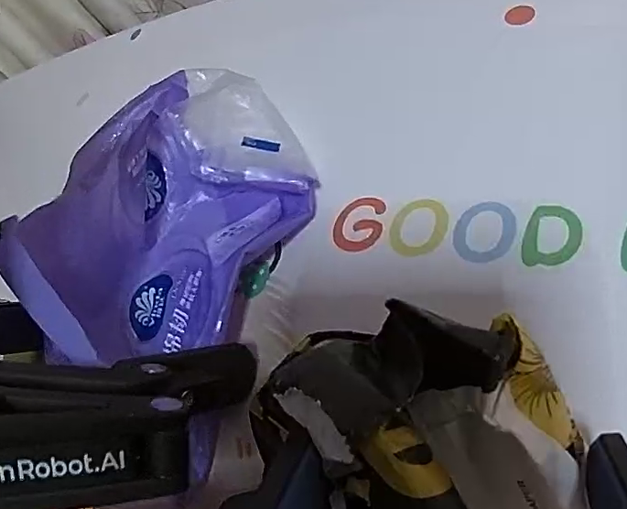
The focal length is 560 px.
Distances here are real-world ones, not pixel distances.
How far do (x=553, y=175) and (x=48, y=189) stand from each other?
0.31 m

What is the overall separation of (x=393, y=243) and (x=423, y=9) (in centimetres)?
12.5

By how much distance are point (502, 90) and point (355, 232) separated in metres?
0.07

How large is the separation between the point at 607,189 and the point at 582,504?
97 mm

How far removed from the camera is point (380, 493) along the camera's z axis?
0.338 feet

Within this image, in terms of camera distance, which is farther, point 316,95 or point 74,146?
point 74,146

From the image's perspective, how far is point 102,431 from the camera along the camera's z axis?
109mm

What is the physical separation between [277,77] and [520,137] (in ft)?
0.43

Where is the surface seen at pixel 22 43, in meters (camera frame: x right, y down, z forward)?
(-0.382, -0.261, 0.609)

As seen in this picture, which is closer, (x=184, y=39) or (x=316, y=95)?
(x=316, y=95)

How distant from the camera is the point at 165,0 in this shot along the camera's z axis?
0.74m

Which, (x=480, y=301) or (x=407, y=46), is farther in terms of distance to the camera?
(x=407, y=46)

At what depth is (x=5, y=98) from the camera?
0.53 meters

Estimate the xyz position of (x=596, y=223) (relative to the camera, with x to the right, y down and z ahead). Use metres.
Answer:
(0.082, -0.010, 0.149)

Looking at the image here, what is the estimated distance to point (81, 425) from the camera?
0.351 feet

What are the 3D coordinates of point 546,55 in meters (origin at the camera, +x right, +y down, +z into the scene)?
(0.084, -0.077, 0.191)

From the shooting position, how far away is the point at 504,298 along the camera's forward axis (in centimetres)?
15.3

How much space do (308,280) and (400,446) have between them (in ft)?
0.31

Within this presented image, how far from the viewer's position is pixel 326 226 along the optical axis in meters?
0.20

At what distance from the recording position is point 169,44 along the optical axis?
35.0 centimetres

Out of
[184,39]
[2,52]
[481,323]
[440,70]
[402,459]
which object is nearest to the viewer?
[402,459]

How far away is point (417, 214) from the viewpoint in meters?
0.18

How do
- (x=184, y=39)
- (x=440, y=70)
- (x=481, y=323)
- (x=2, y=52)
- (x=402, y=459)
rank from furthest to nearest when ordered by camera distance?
1. (x=2, y=52)
2. (x=184, y=39)
3. (x=440, y=70)
4. (x=481, y=323)
5. (x=402, y=459)
